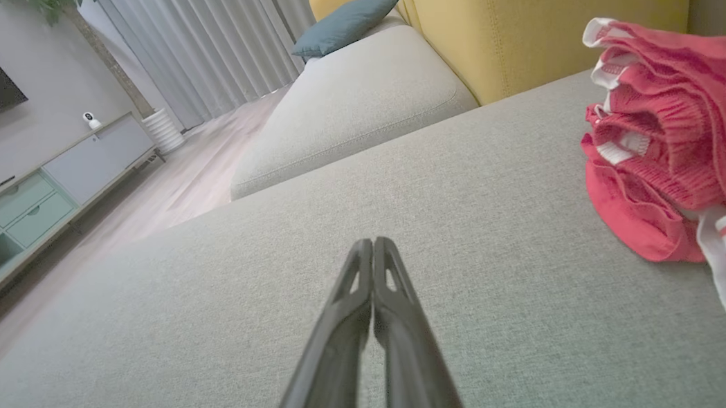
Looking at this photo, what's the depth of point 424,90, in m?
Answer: 0.684 m
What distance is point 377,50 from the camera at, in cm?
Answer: 112.4 cm
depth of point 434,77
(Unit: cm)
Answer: 72.0 cm
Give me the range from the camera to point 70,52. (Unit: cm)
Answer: 290.1 cm
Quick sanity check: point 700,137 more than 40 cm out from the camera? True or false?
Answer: false
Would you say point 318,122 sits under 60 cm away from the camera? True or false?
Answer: false
